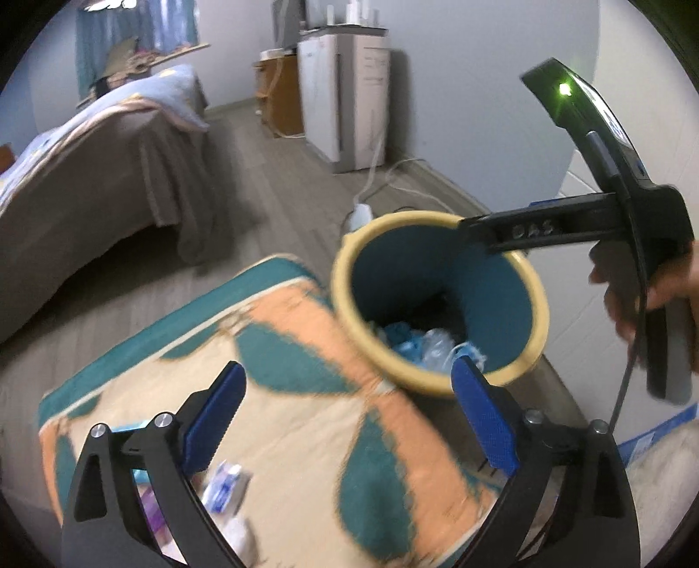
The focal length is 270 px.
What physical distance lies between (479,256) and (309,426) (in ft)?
1.04

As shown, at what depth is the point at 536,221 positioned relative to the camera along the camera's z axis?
10.7 centimetres

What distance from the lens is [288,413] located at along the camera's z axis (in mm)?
218

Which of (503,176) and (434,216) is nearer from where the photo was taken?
(434,216)

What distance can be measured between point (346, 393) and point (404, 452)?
7.4 cm

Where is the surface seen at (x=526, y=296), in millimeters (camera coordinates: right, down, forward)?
(223, 9, 289)

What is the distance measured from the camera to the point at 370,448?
0.640 feet

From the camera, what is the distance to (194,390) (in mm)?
229

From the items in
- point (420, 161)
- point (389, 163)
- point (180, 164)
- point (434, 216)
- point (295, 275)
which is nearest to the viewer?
point (295, 275)

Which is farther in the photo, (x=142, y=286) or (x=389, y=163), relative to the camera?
(x=389, y=163)

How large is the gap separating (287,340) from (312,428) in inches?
3.66

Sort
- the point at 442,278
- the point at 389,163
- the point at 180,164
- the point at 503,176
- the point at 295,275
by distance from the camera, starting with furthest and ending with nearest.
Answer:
the point at 389,163 > the point at 503,176 > the point at 180,164 > the point at 442,278 > the point at 295,275

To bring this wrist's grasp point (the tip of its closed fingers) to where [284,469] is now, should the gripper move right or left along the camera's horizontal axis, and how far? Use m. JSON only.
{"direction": "left", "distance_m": 0.056}

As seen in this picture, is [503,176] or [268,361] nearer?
[268,361]

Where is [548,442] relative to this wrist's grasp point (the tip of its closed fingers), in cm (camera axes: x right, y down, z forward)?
(5.6, 0.8, -8.0)

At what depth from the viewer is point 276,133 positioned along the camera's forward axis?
1.32 metres

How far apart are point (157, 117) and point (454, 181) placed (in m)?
0.90

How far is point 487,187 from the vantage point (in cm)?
67.8

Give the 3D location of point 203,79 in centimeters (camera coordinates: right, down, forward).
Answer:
(-154.9, -221.8, 187.7)

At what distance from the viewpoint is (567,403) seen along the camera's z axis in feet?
1.32

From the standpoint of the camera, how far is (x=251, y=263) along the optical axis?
67.3 centimetres

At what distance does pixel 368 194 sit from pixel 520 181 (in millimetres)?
505

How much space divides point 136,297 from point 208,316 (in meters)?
0.56

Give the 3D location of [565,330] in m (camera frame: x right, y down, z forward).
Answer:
(0.435, 0.084, 0.411)

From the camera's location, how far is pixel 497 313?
1.159 feet

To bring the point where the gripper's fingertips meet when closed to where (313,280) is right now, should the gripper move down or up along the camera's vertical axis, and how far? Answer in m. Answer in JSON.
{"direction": "up", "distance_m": 0.045}

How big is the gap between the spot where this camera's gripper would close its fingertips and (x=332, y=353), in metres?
0.13
